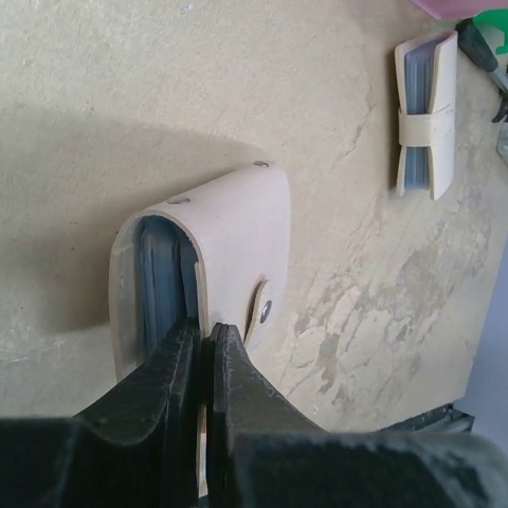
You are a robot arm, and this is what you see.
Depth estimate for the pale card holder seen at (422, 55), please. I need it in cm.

29.4 cm

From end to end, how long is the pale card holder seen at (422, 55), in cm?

10.3 cm

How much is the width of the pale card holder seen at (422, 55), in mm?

39 mm

